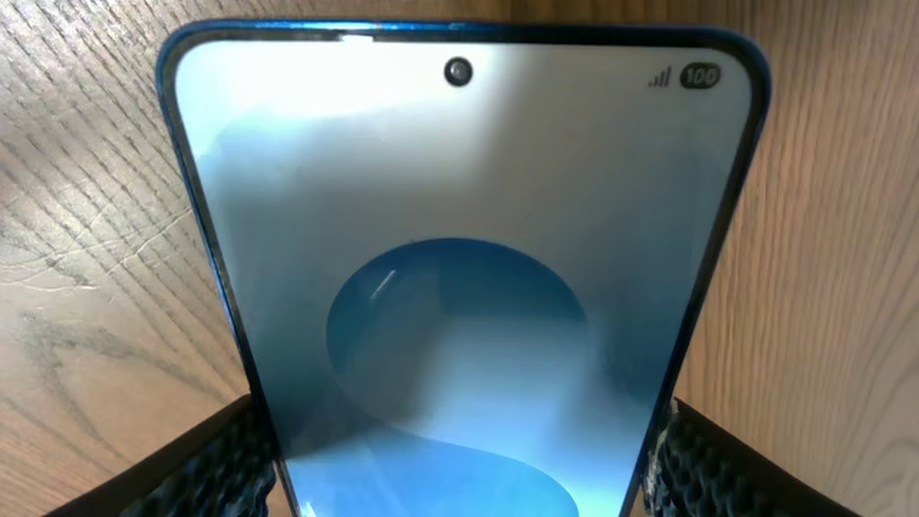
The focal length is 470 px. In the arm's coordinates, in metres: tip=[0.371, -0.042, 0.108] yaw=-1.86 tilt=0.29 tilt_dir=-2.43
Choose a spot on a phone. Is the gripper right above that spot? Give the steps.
Phone: pixel (464, 180)
Spot straight below the gripper: (458, 424)
Gap right in the picture ≈ 0.001 m
Gap up in the picture ≈ 0.053 m
Picture right, in the arm's axes = (cos(yaw), sin(yaw)) = (cos(-1.86), sin(-1.86)) = (-0.285, -0.958)
Picture up, in the arm's axes = (-sin(yaw), cos(yaw)) = (0.958, -0.285)
Move = gap right * picture right + gap up * picture up = 0.001 * (-0.285, -0.958) + 0.053 * (0.958, -0.285) = (0.050, -0.016) m
Goal = tip + move = (0.371, -0.042) + (0.050, -0.016) = (0.421, -0.058) m
Length of the move = sqrt(0.050^2 + (-0.016)^2) = 0.052 m
Lined up (within 0.02 m)? 0.052 >= 0.02, so no
